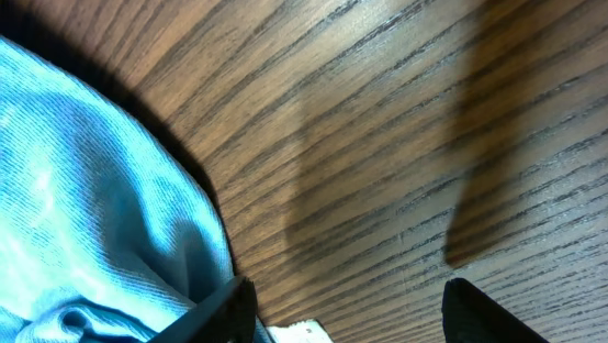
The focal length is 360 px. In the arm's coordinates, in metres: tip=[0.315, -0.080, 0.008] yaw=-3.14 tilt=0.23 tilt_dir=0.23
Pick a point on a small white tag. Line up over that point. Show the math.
Small white tag: pixel (303, 341)
Spot straight below the gripper: (360, 254)
Gap right in the image ≈ -0.021 m
Gap up in the image ≈ -0.048 m
Image right, in the arm's axes = (cos(yaw), sin(yaw)) = (cos(-3.14), sin(-3.14)) = (-1.000, -0.002)
Image up, in the arm's axes = (-sin(yaw), cos(yaw)) = (0.002, -1.000)
Move = gap right * image right + gap up * image up = -0.021 * (-1.000, -0.002) + (-0.048) * (0.002, -1.000) = (0.021, 0.048) m
New position = tip + move = (0.315, -0.080) + (0.021, 0.048) = (0.336, -0.032) m
Length of the move = sqrt(0.021^2 + 0.048^2) = 0.052 m
Lined up to begin with (within 0.02 m)? 0.052 >= 0.02, so no
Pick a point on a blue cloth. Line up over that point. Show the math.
Blue cloth: pixel (115, 254)
Spot straight below the gripper: (360, 254)
Gap right in the image ≈ -0.064 m
Gap up in the image ≈ 0.007 m
Image right, in the arm's axes = (cos(yaw), sin(yaw)) = (cos(-3.14), sin(-3.14)) = (-1.000, -0.002)
Image up, in the arm's axes = (-sin(yaw), cos(yaw)) = (0.002, -1.000)
Move = gap right * image right + gap up * image up = -0.064 * (-1.000, -0.002) + 0.007 * (0.002, -1.000) = (0.064, -0.007) m
New position = tip + move = (0.315, -0.080) + (0.064, -0.007) = (0.379, -0.087) m
Length of the move = sqrt(0.064^2 + (-0.007)^2) = 0.064 m
Lined up to begin with (within 0.02 m)? 0.064 >= 0.02, so no
